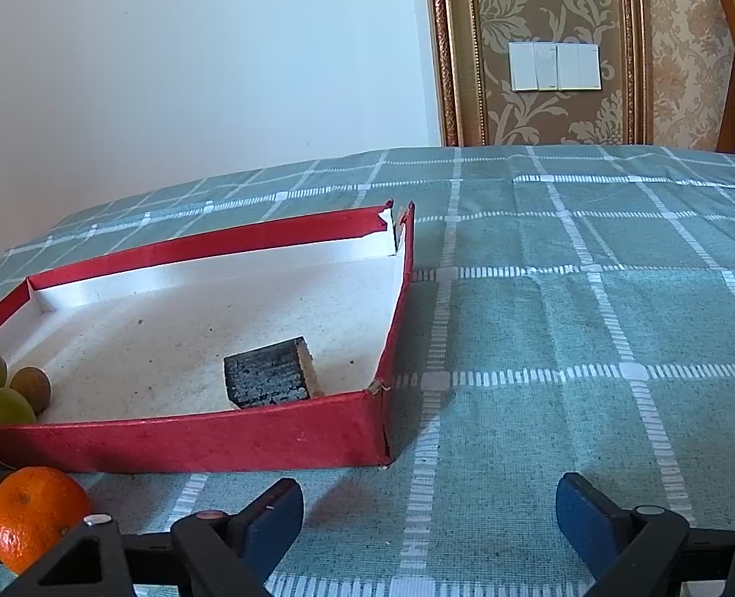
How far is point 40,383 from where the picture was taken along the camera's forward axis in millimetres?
240

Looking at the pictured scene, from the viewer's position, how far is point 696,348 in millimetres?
207

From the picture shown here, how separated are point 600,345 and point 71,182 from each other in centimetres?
99.2

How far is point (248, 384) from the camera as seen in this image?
0.600 feet

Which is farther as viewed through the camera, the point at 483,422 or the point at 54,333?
the point at 54,333

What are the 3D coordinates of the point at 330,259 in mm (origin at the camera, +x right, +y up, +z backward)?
(-24, 26, -338)

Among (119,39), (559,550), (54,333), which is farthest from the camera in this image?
(119,39)

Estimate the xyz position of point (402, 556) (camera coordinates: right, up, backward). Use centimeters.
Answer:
(0.9, -7.8, -14.1)

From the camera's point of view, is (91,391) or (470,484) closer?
(470,484)

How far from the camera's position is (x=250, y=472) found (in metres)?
0.185

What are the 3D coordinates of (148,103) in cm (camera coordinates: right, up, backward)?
(-40.8, 36.7, -83.8)

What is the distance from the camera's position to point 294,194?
1.722 ft

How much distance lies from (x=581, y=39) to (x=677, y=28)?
10.67 inches

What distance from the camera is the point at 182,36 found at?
0.794m

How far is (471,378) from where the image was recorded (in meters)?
0.216

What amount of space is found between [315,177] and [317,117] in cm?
36.0

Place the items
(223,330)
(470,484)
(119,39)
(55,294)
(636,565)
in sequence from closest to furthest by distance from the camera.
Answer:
(636,565) < (470,484) < (223,330) < (55,294) < (119,39)

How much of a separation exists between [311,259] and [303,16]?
26.40 inches

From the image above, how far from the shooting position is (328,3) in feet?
2.624

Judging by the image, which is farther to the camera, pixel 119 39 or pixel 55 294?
pixel 119 39

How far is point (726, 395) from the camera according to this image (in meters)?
0.175

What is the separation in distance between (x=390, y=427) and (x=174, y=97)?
852 millimetres

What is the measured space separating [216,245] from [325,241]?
78mm
